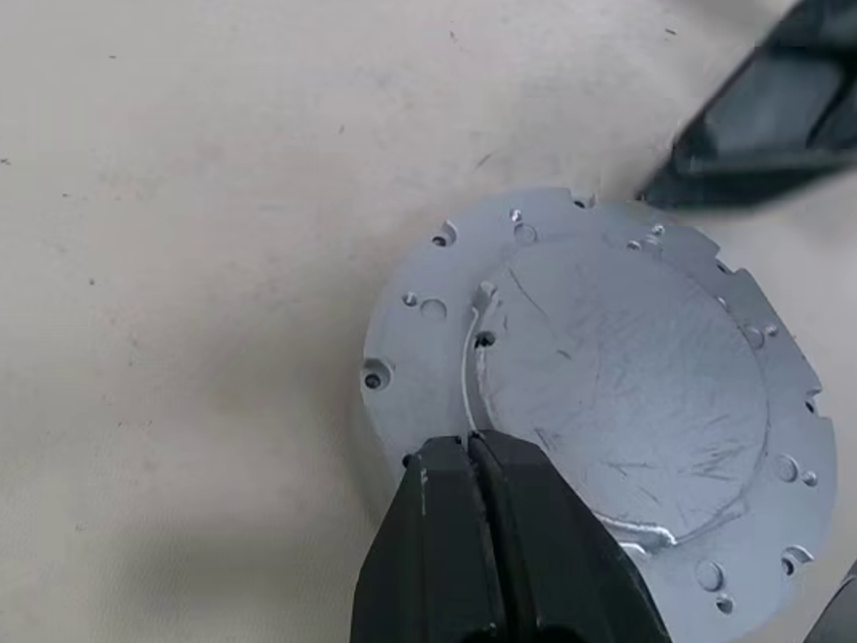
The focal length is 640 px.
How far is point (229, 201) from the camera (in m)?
0.154
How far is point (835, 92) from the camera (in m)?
0.097
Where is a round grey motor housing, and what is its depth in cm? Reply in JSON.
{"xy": [575, 327], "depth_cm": 11.6}
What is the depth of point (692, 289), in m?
0.123
